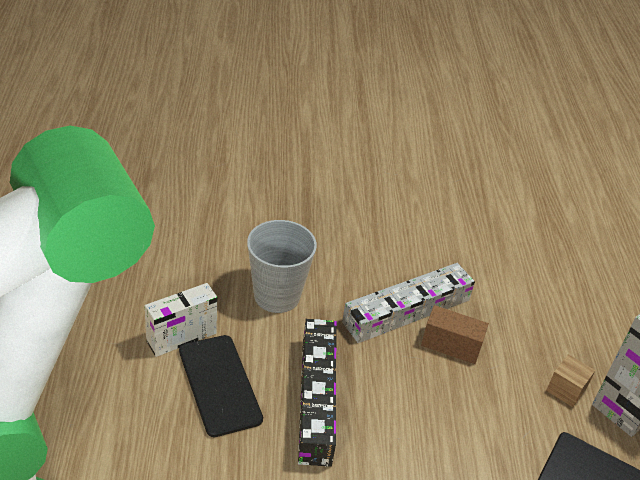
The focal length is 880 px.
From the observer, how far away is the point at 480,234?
135.6cm

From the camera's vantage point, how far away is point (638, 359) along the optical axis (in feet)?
3.411

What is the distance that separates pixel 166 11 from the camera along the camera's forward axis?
1.764 metres

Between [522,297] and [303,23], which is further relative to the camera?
[303,23]

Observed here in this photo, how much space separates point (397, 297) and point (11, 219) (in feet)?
2.107

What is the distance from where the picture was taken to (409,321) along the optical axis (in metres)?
1.200

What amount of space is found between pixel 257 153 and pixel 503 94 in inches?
20.09

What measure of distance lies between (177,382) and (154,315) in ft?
0.295

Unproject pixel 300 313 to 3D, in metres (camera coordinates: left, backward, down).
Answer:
(0.027, -1.199, 0.100)

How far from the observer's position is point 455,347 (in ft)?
3.789

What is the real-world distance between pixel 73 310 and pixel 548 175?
98.1cm

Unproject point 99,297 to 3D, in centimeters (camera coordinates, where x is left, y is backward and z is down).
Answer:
(29.7, -118.5, 7.7)

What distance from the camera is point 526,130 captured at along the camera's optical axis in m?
1.576

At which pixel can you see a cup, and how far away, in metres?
[281,250], 1.209 metres

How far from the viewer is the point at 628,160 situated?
60.57 inches

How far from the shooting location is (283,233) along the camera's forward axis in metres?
1.193

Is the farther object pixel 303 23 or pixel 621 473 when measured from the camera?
pixel 303 23

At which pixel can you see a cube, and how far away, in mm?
[570,380], 1106 mm

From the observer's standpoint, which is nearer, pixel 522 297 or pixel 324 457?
pixel 324 457
